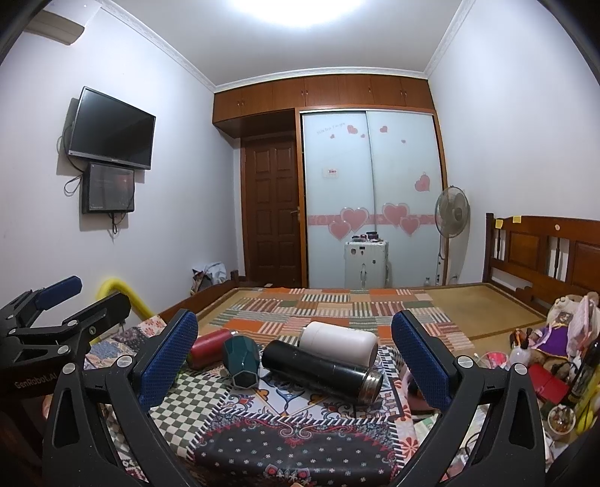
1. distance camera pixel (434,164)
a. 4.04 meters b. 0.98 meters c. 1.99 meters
c.
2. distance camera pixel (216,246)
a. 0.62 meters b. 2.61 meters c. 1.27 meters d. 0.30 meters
b.
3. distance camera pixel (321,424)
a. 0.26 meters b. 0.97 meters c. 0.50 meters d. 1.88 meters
a.
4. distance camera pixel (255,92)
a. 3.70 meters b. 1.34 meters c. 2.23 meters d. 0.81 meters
c.
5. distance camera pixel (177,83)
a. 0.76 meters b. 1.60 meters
b.
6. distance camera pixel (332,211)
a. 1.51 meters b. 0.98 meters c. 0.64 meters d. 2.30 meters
d.
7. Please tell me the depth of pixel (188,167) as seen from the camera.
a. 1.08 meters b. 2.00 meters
b.
